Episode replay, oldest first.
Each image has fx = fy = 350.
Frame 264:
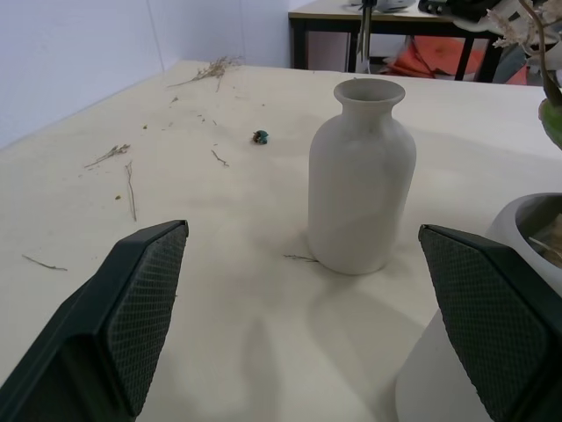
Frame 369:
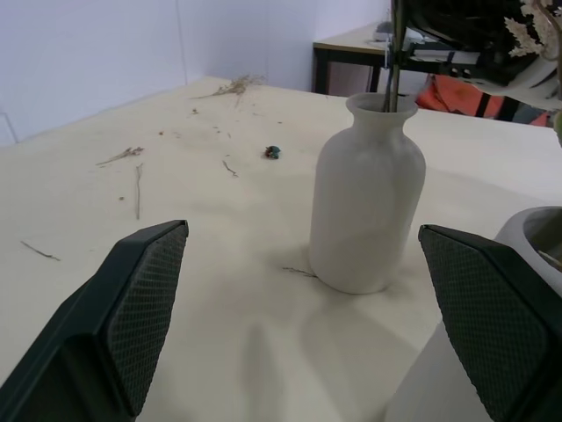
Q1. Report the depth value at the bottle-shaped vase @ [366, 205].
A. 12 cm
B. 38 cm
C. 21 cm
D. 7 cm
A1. C.

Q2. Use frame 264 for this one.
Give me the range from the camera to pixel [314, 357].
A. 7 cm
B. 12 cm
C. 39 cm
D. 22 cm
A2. D.

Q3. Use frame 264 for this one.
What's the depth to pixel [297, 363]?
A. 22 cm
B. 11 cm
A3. A.

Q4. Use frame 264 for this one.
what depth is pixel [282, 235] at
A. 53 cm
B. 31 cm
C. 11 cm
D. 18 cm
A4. B.

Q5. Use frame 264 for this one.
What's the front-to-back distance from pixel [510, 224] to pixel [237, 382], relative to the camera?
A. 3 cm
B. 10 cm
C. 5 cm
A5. B.

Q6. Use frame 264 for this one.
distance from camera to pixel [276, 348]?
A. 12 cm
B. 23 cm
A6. B.

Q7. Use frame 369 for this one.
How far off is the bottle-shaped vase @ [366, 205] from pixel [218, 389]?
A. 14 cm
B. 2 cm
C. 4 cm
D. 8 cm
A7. A.

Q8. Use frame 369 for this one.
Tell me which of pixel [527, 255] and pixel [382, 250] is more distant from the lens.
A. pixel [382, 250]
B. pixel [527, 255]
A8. A.

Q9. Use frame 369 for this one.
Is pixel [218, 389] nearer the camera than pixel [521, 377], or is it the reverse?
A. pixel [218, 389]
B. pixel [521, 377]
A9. B.

